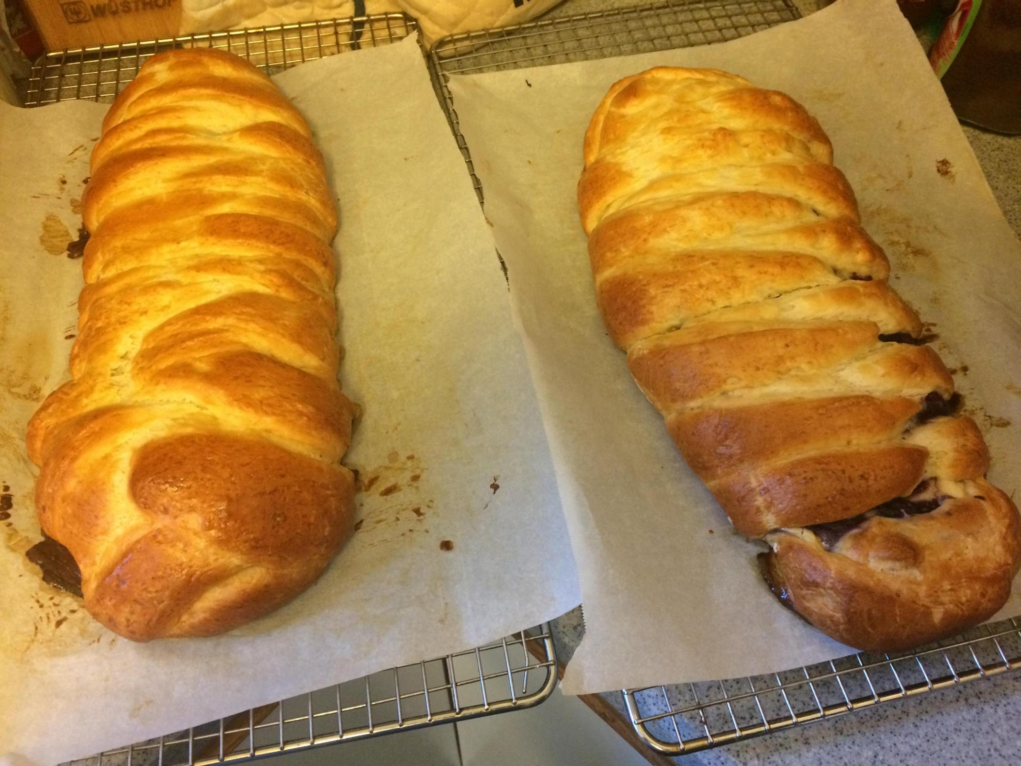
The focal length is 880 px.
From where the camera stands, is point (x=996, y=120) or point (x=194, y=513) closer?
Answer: point (x=194, y=513)
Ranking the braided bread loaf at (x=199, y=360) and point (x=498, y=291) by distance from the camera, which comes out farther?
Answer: point (x=498, y=291)
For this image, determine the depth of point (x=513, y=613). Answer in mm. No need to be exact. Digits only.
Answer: 407
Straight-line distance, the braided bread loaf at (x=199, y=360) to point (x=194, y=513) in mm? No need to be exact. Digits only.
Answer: 79
